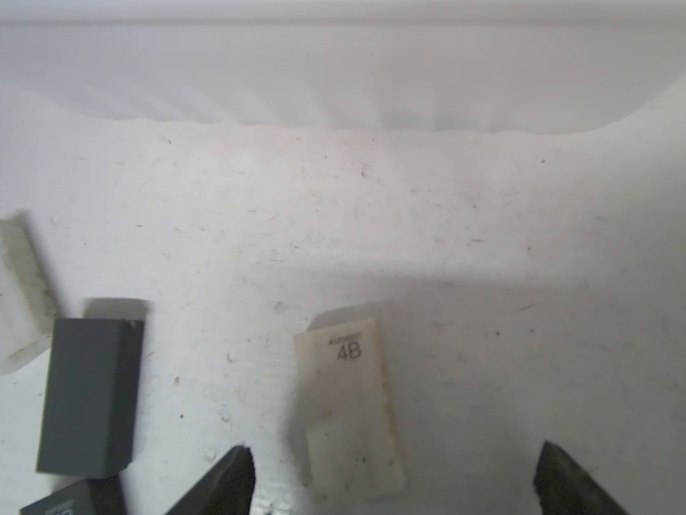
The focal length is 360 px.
Determine whether the white eraser near (350, 409) is wider than 0.6 inches.
[A] Yes
[B] No
Answer: A
Camera-to-white eraser near (350, 409) range?
[A] 2.1 inches
[B] 4.0 inches
[C] 7.6 inches
Answer: B
